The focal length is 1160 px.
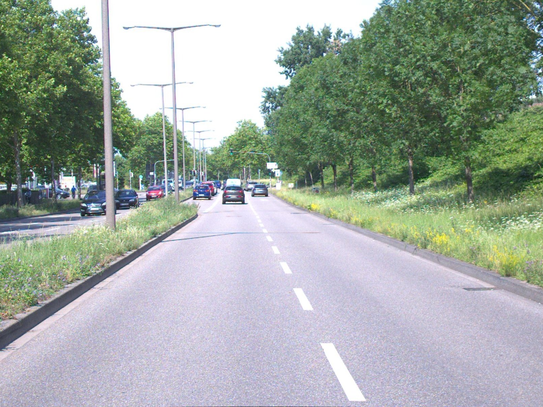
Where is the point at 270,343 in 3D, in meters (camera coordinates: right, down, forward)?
(-0.01, 1.33, 11.11)

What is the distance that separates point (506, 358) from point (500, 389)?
160 centimetres

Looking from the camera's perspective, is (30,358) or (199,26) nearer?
(30,358)

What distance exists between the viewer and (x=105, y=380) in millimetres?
9041

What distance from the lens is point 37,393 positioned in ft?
27.7

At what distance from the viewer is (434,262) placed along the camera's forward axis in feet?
75.5

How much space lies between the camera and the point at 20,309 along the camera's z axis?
472 inches

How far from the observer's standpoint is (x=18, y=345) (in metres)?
10.8

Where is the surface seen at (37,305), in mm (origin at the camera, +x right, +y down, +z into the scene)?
(-2602, 1128, 12925)

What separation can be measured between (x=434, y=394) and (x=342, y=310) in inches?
219

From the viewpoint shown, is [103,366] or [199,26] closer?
[103,366]

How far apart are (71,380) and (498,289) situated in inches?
371

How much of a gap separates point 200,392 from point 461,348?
3240mm

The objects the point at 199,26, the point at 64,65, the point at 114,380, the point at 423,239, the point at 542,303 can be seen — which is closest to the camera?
the point at 114,380

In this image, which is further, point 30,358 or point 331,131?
point 331,131

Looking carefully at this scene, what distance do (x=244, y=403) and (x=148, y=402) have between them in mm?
685

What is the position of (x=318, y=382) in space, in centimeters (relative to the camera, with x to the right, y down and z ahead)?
(36, 137, 900)

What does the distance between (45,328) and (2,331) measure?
171 cm

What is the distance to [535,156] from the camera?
50628 millimetres

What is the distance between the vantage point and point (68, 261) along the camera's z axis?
1823 centimetres

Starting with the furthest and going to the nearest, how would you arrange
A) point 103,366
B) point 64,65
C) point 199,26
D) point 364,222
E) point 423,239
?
point 64,65 > point 199,26 > point 364,222 > point 423,239 > point 103,366

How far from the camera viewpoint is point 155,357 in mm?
10203

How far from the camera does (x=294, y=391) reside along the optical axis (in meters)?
8.57
